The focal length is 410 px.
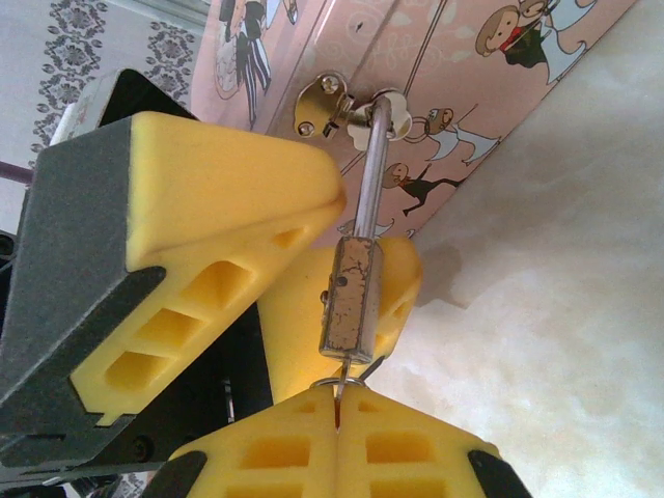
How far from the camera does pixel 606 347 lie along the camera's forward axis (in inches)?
4.50

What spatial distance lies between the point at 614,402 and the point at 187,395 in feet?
0.397

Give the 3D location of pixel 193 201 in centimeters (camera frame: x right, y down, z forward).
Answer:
(-2.3, -0.8, 6.6)

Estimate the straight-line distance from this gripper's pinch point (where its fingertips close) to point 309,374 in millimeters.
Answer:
24

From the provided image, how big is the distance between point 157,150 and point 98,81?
0.103m

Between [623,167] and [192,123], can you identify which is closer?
[192,123]

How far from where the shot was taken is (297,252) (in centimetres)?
7.9

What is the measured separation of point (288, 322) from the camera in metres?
0.127

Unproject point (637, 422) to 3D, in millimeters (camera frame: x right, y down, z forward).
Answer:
(80, 44, 106)

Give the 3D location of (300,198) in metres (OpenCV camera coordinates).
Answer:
(-0.006, -0.010, 0.074)

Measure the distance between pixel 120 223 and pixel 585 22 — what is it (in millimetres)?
135

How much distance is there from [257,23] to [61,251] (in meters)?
0.121

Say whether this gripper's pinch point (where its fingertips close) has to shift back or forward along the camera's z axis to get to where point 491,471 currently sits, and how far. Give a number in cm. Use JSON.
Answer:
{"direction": "back", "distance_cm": 3.5}

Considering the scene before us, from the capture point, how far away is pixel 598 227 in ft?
0.393

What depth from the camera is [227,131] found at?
0.076 meters

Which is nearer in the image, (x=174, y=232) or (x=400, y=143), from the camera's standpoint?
(x=174, y=232)

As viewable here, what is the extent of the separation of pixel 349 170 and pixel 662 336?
0.103 metres

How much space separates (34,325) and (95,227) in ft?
0.060

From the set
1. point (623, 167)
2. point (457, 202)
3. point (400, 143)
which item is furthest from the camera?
point (457, 202)

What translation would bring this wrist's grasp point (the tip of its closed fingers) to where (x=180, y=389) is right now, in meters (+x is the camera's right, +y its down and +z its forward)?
(-0.045, 0.005, 0.026)

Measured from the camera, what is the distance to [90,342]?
0.063 m

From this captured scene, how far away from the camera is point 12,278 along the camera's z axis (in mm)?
74

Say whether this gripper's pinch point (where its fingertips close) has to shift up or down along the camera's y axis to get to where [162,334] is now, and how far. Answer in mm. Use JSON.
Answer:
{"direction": "up", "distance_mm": 20}

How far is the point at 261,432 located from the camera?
0.232 feet

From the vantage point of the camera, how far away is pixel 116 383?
0.245 feet

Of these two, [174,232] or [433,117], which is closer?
[174,232]

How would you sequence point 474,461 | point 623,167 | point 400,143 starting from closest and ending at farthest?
point 474,461 → point 623,167 → point 400,143
